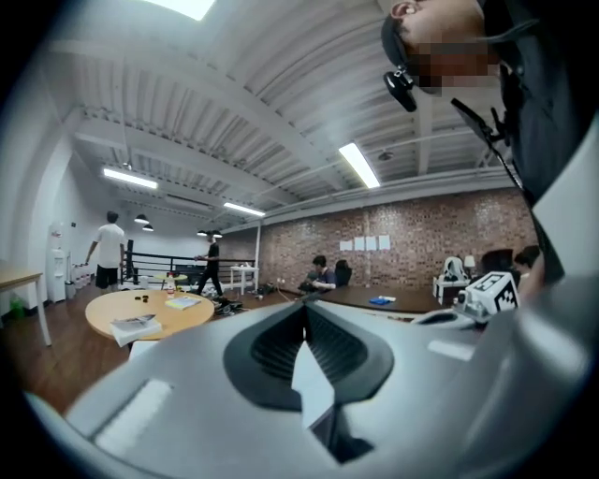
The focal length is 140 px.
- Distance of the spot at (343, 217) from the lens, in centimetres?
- about 331.2 cm
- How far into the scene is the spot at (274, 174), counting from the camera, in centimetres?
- about 292.4 cm
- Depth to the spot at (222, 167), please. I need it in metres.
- about 2.346 m
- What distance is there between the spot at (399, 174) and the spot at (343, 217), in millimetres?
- about 1583 mm
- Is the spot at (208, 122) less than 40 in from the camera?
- no
